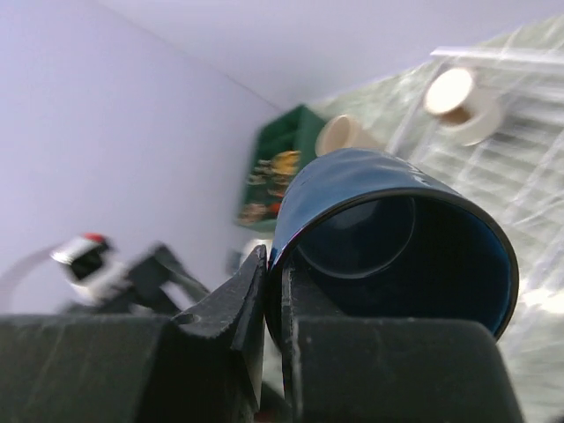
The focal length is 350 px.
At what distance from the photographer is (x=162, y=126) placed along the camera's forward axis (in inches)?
35.55

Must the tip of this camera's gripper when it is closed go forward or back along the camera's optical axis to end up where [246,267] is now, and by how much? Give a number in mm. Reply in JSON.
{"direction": "back", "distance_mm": 37}

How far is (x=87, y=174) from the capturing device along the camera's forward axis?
80.9 cm

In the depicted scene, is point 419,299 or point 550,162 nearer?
point 419,299

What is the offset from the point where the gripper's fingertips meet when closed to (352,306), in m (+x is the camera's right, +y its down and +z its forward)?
(0.038, 0.032, 0.032)

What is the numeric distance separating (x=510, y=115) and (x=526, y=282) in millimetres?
245

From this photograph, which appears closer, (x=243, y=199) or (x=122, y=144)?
(x=122, y=144)

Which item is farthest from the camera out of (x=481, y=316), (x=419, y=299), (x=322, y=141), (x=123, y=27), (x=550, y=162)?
(x=123, y=27)

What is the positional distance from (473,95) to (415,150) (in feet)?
0.671

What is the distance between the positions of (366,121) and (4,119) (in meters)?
0.770

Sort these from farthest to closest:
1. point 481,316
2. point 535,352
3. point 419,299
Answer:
point 535,352 → point 419,299 → point 481,316

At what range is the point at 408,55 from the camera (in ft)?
2.247

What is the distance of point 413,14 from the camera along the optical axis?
58.4cm

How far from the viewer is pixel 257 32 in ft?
2.508

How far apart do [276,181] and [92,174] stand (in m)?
0.437

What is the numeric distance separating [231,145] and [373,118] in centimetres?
43.9

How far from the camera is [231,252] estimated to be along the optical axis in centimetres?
101.6

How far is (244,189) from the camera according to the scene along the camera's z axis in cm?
97.3

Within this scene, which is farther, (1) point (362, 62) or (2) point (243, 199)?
(2) point (243, 199)

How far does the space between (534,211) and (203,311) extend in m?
0.491

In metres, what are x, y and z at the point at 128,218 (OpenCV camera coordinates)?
(-0.402, 0.021, 0.862)

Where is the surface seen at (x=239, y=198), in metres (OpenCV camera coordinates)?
(-0.147, -0.033, 1.028)

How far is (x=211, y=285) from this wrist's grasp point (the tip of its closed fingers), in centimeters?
88.3

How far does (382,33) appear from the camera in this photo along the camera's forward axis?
650 millimetres

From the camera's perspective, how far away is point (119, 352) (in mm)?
32

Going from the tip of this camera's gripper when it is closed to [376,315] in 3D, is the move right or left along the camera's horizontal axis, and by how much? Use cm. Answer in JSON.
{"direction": "right", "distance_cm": 5.0}

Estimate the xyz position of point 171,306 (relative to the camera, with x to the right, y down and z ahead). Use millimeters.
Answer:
(-148, 121, 433)
